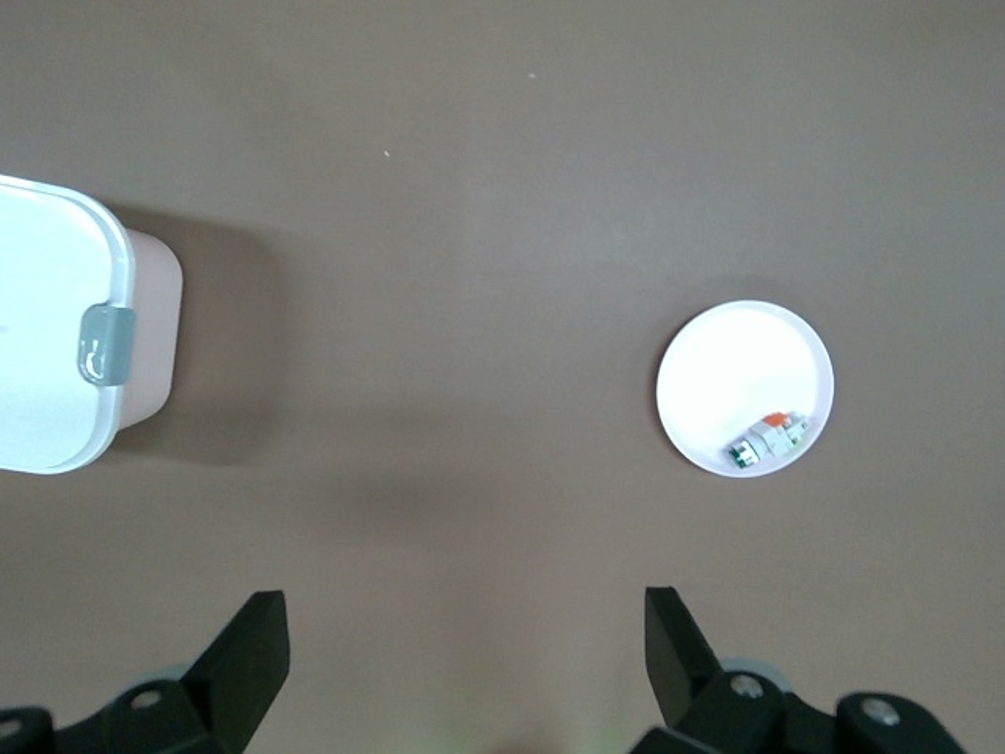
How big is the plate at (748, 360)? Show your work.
Physical size ≈ 18.4 cm
Edges: (745, 300), (745, 476)
Apparent size = 476 - 300 = 176 px
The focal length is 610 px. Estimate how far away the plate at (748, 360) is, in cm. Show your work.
Depth = focal length * physical size / apparent size = 610 * 18.4 / 176 = 63.8 cm
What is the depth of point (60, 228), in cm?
48.2
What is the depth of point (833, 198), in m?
0.622
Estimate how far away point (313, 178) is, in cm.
62.5
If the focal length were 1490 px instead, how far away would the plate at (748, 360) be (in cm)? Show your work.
Depth = focal length * physical size / apparent size = 1490 * 18.4 / 176 = 155.8 cm
